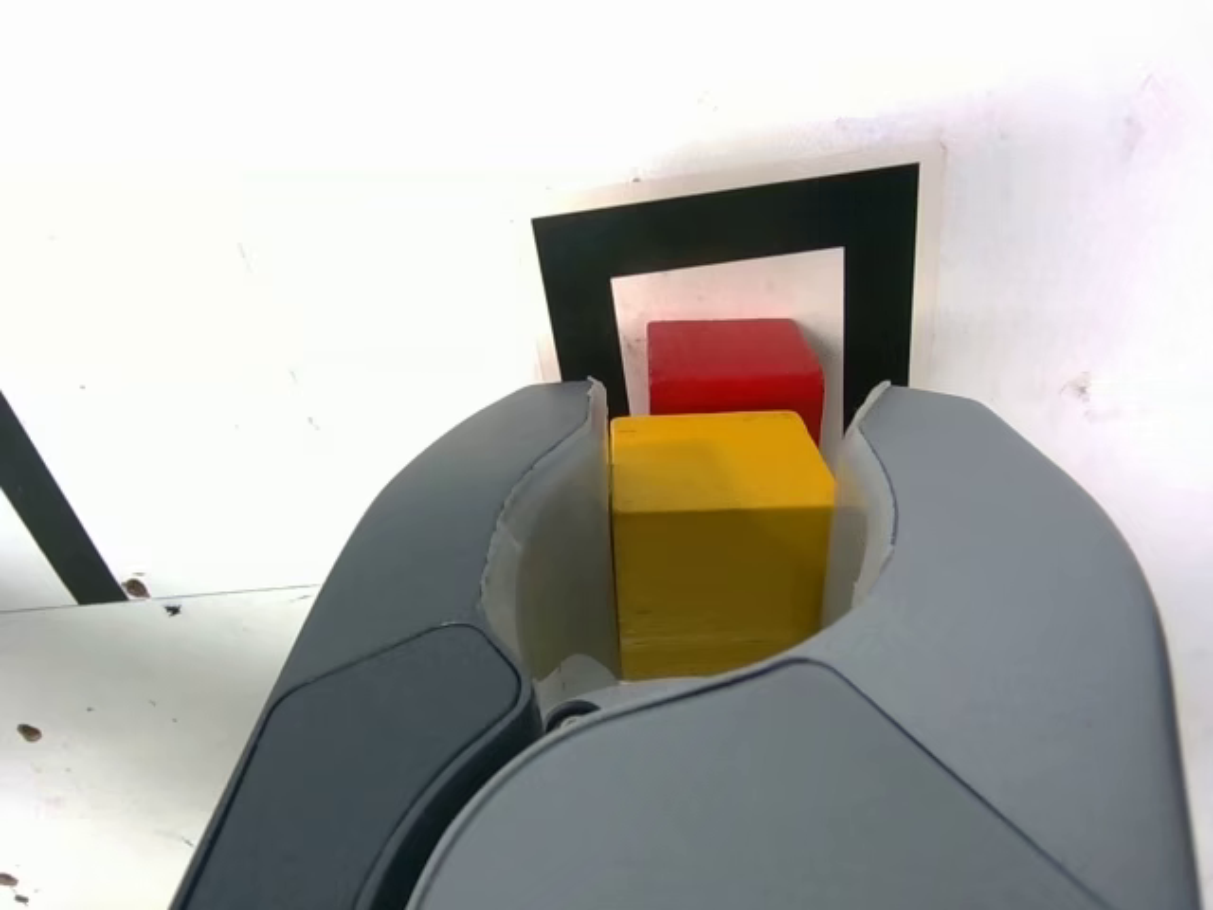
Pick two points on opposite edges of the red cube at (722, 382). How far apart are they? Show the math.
Actual size ≈ 4.0 cm
Edge pixels: (649, 382), (825, 382)
Size in pixels = 825 − 649 = 176 px
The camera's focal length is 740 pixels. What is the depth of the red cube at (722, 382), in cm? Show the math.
Distance from the camera = focal length × actual size / size in pixels = 740 × 4.0 / 176 = 16.8 cm
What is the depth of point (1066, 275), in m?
0.192
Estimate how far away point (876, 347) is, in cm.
20.4
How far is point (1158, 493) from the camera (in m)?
0.223
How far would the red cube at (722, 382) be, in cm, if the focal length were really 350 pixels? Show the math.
Distance from the camera = focal length × actual size / size in pixels = 350 × 4.0 / 176 = 8.0 cm
